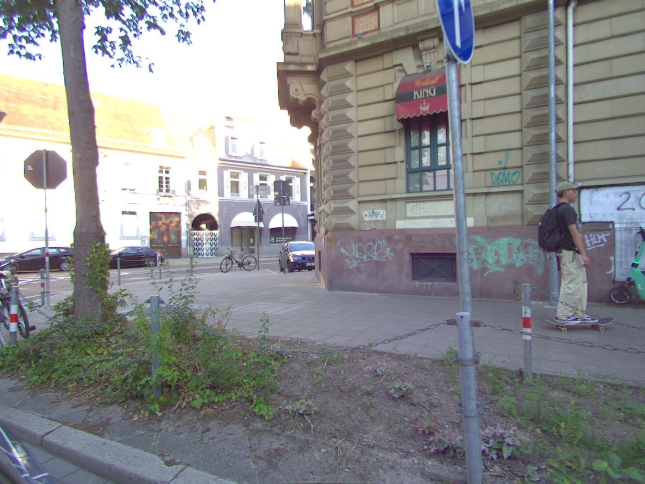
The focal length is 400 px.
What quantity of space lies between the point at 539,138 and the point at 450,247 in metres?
2.37

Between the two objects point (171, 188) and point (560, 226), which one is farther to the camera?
point (171, 188)

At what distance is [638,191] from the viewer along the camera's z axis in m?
6.35

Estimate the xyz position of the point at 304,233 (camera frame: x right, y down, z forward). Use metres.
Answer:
(-1.82, -0.83, 40.84)

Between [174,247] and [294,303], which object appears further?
[174,247]

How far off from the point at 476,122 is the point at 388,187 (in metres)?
6.21

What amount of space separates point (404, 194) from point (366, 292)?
6.98 feet

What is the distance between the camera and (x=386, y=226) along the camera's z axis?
8.42 metres

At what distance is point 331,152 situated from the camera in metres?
8.85

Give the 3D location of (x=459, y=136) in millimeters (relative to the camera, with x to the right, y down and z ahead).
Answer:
(725, -542, 2110)

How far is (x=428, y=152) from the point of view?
8086 mm

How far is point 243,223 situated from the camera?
35.4m

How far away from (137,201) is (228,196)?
24.7ft

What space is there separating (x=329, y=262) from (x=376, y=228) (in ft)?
4.12

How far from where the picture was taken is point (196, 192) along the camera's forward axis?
111ft

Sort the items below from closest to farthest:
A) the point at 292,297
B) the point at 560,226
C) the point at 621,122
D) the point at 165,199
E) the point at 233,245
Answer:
the point at 560,226 < the point at 621,122 < the point at 292,297 < the point at 165,199 < the point at 233,245

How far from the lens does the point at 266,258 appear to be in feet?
115

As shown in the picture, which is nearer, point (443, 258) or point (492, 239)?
point (492, 239)

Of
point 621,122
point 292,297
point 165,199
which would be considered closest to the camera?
point 621,122

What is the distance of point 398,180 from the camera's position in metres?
8.22

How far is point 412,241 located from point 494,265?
1568mm

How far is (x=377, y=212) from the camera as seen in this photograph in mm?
8499

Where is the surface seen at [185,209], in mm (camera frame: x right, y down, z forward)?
(-11284, -2618, 33242)
